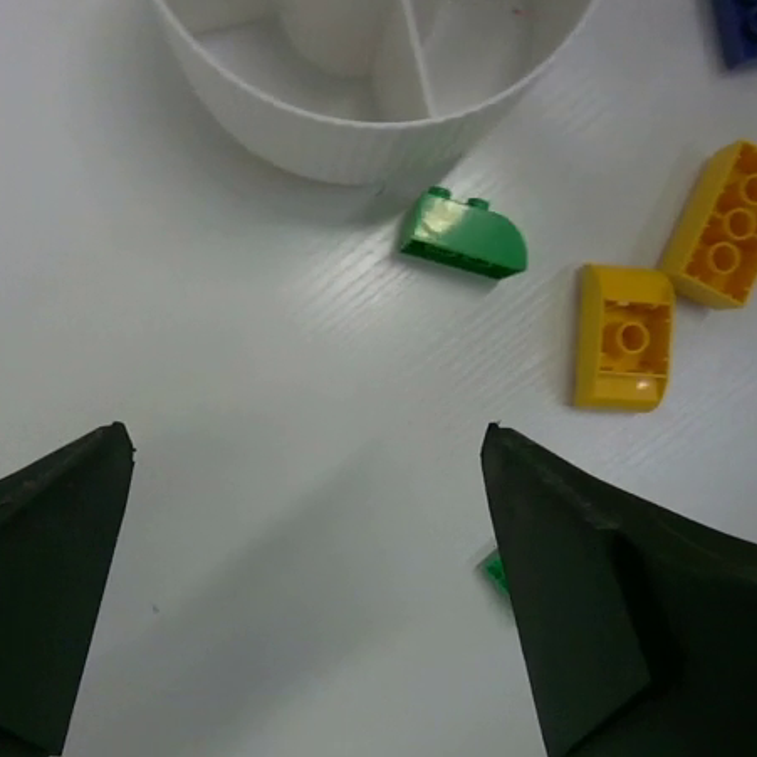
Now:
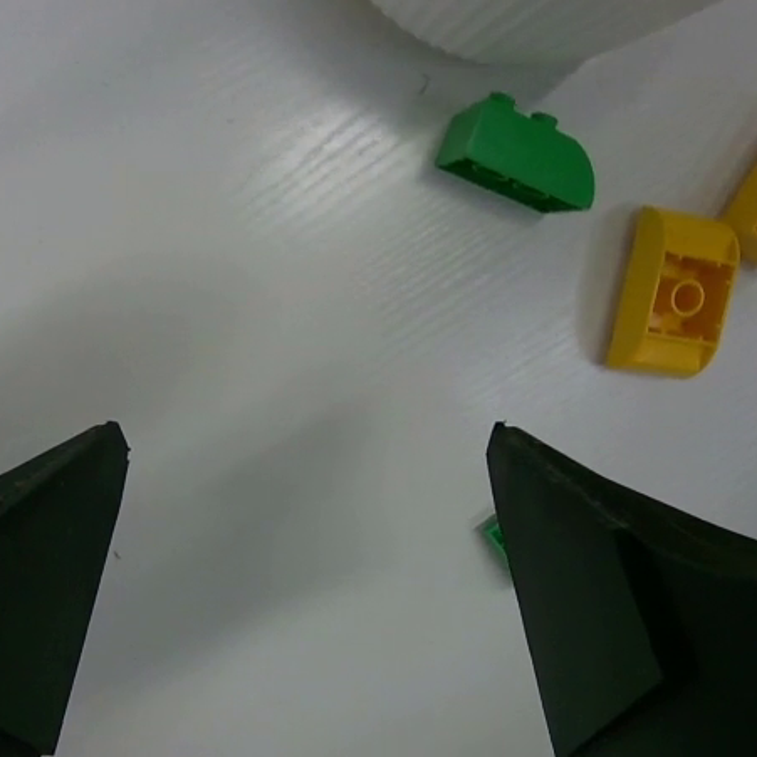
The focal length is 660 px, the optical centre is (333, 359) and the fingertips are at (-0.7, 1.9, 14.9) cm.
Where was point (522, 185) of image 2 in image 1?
[470, 258]
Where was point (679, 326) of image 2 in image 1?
[630, 363]
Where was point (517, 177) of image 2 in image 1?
[464, 251]
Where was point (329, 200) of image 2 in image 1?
[312, 289]
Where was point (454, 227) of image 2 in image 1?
[420, 299]
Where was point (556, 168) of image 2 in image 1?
[494, 241]
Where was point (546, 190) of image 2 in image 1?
[489, 259]
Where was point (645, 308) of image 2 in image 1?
[594, 349]
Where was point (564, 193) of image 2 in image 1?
[505, 260]
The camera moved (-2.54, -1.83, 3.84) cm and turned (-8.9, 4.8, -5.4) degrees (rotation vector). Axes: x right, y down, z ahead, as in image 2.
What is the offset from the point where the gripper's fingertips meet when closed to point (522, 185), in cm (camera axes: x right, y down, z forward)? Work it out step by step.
Match in image 1: (470, 258)
Lens distortion: small
Corrected for the turn = (470, 258) rotated by (8.9, -4.8, 5.4) degrees = (431, 163)
Disparity in x = 431 - 522 = -91 px
Pixels from centre = 431 - 333 = 98 px
Depth = (focal length × move right - pixels from centre × move ahead) / disparity = (660 × (-2.54) - 98 × 3.84) / (-91) = (-1676.4 - 376.32) / (-91) = -2052.72 / (-91) = 22.6 cm
Right of the camera = (x - centre x) × depth / focal length = (522 - 333) × 22.6 / 660 = 6.5 cm
Down from the camera = (y - centre y) × depth / focal length = (185 - 359) × 22.6 / 660 = -6.0 cm
From the fingertips = (right, down, depth) - fingertips = (6.5, -6.0, 22.6) - (-0.7, 1.9, 14.9) = (7.2, -7.9, 7.7) cm
Between the fingers? no
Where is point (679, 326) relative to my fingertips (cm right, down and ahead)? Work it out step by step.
Match in image 1: (630, 363)
Lens distortion: small
Corrected for the turn = (630, 363) rotated by (8.9, -4.8, 5.4) degrees = (571, 286)
Disparity in x = 571 - 679 = -108 px
Pixels from centre = 571 - 333 = 238 px
Depth = (focal length × move right - pixels from centre × move ahead) / disparity = (660 × (-2.54) - 238 × 3.84) / (-108) = (-1676.4 - 913.92) / (-108) = -2590.32 / (-108) = 24.0 cm
Right of the camera = (x - centre x) × depth / focal length = (679 - 333) × 24.0 / 660 = 12.6 cm
Down from the camera = (y - centre y) × depth / focal length = (326 - 359) × 24.0 / 660 = -1.2 cm
From the fingertips = (right, down, depth) - fingertips = (12.6, -1.2, 24.0) - (-0.7, 1.9, 14.9) = (13.3, -3.1, 9.1) cm
Between the fingers? no
